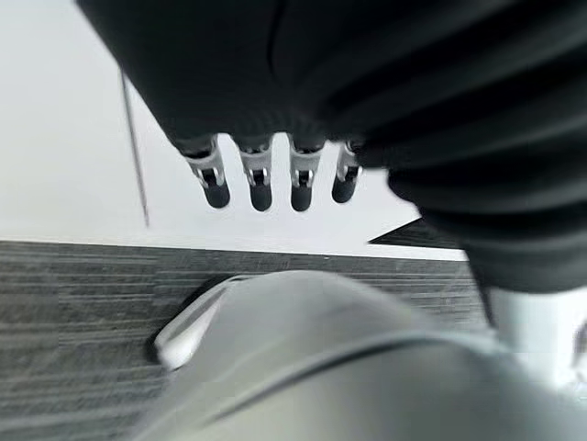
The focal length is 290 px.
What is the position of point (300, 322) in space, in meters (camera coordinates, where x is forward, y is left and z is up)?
(0.177, 0.000, -0.053)

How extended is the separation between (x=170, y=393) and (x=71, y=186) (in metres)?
0.311

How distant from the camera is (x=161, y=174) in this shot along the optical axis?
33.7 cm

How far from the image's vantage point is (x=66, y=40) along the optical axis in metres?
0.169

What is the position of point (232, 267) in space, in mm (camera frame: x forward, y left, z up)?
(550, 130, -59)

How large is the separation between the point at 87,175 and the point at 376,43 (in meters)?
0.387

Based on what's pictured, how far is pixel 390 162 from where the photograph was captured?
2.80 inches

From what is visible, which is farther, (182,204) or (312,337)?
(182,204)

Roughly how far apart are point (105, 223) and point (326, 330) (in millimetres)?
488

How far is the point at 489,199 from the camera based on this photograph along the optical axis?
0.060m

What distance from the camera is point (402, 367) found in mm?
129

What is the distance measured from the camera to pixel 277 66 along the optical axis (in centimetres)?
6.1

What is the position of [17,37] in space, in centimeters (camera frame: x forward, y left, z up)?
(16.3, 16.6, 11.7)

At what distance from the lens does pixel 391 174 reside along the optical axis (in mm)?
96

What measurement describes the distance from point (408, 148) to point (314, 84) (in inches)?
0.99

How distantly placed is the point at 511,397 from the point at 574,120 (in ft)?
0.362

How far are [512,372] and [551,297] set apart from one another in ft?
0.134

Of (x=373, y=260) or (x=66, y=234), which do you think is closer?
(x=66, y=234)

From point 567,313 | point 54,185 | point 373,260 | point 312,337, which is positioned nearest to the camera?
point 567,313

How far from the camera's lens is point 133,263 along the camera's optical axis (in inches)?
19.30

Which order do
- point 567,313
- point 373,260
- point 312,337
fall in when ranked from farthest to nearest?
point 373,260
point 312,337
point 567,313

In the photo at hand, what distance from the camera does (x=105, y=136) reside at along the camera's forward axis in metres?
0.262

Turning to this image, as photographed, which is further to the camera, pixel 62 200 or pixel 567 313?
pixel 62 200
